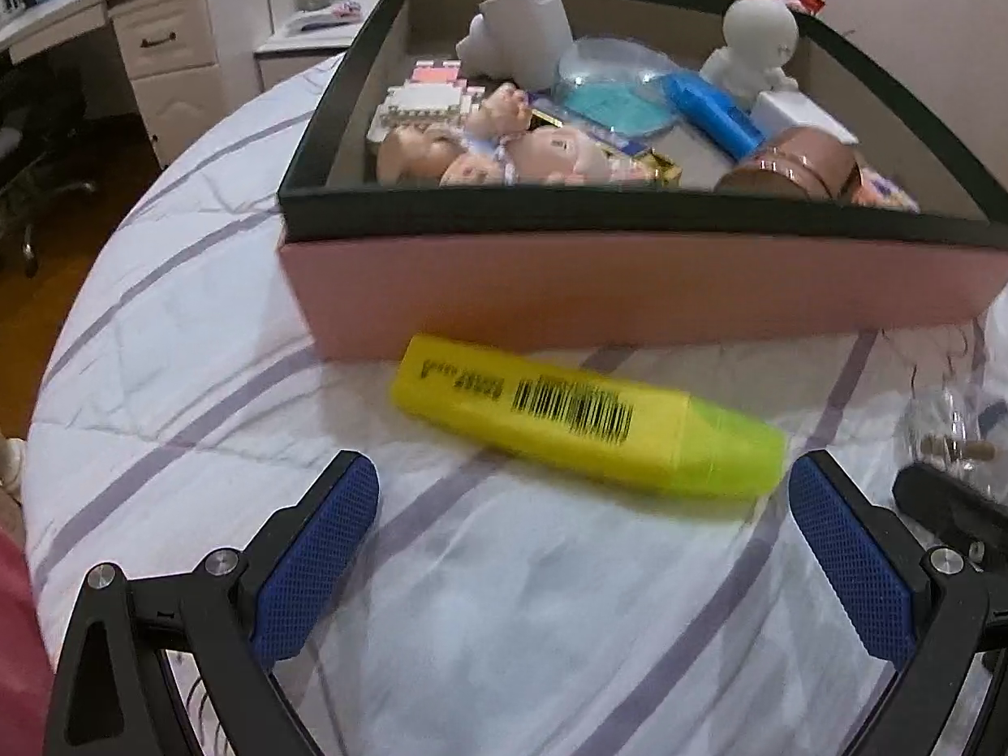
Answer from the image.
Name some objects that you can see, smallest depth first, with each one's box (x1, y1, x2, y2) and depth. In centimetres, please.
1. baby doll: [440, 151, 505, 186], 10.7 cm
2. baby doll: [376, 126, 465, 186], 10.7 cm
3. yellow highlighter: [391, 335, 786, 499], 11.4 cm
4. baby doll: [463, 83, 532, 143], 12.9 cm
5. baby doll: [506, 127, 610, 184], 13.8 cm
6. brown round container: [716, 126, 859, 201], 14.7 cm
7. clear plastic container: [554, 37, 677, 139], 22.1 cm
8. blue tube: [661, 71, 765, 162], 22.3 cm
9. white drawer cabinet: [257, 52, 334, 91], 89.7 cm

